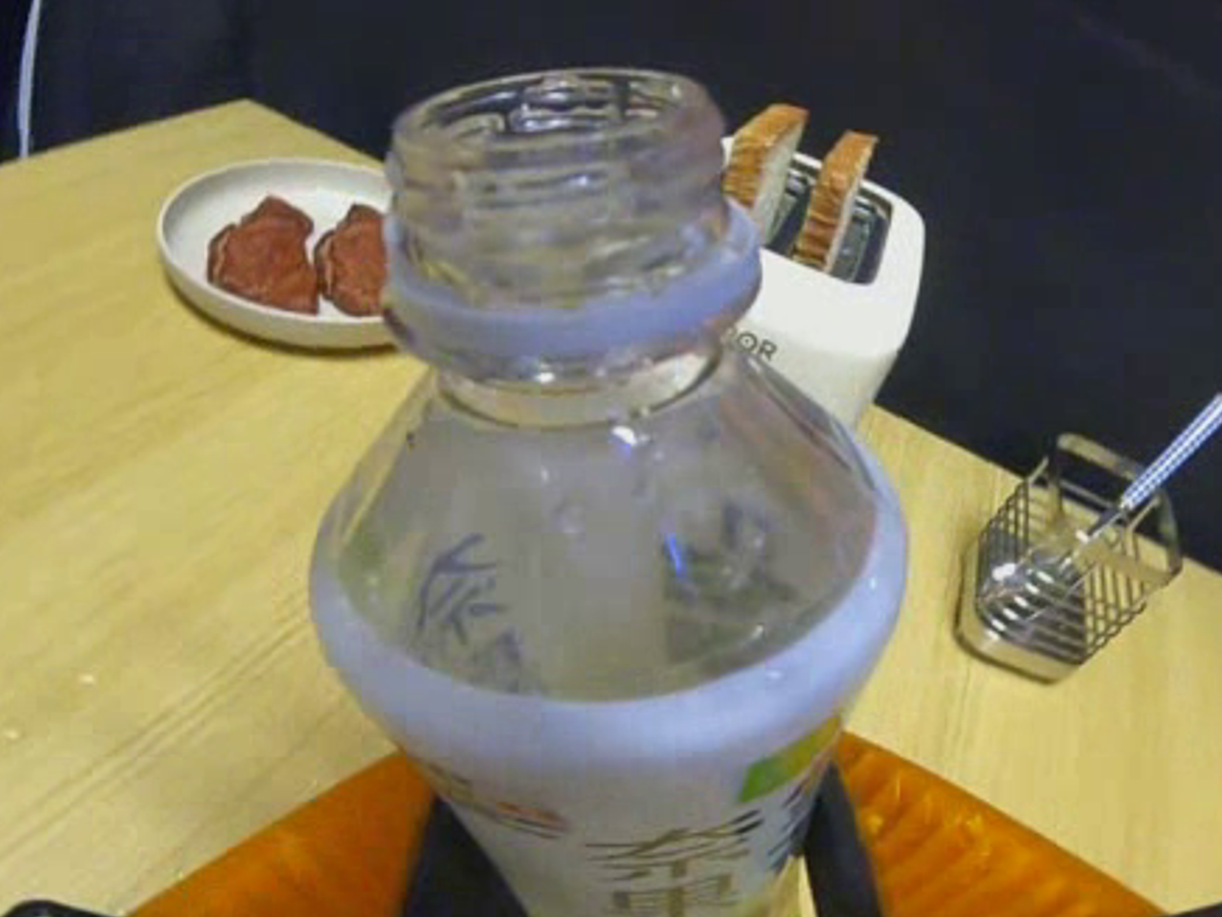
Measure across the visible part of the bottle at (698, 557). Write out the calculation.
Real span ≈ 5.9 cm
Opposite edges: (343, 487), (904, 599)
Span in pixels = sqrt((904 - 343)^2 + (599 - 487)^2) = 572 px
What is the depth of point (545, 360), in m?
0.07
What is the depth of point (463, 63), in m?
0.64
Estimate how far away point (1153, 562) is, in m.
0.39
